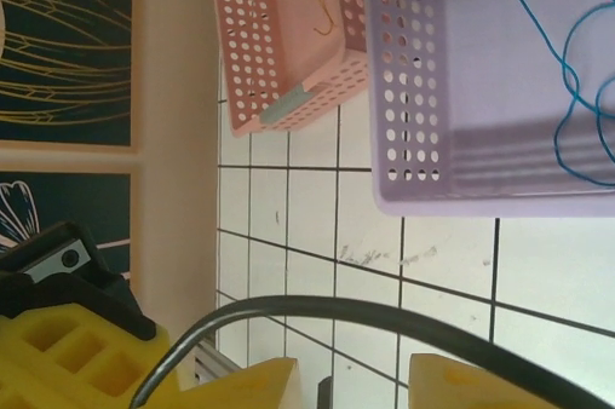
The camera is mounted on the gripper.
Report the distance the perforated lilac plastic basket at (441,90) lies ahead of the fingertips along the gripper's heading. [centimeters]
32.1 cm
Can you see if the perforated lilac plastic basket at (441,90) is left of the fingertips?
No
